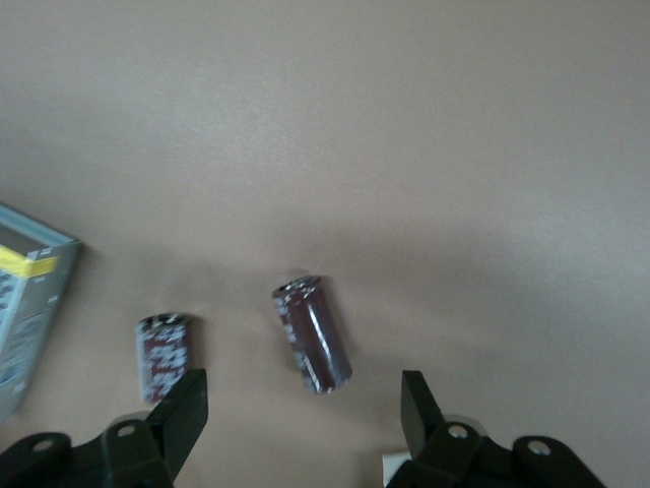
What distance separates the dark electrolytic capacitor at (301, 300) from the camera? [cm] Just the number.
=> 22.1
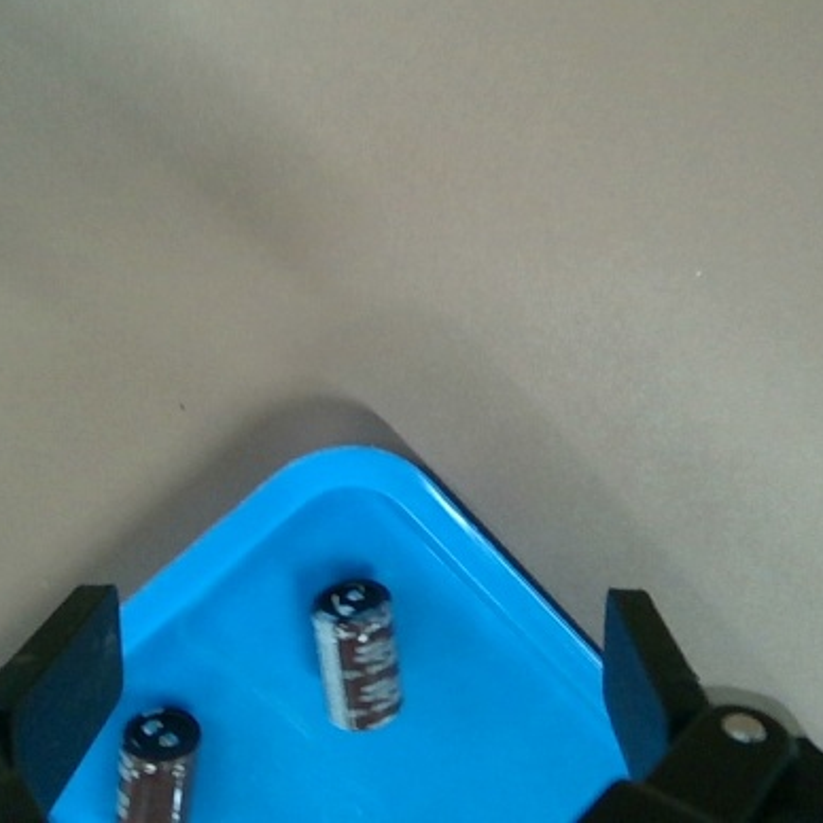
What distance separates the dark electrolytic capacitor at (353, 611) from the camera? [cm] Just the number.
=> 29.9
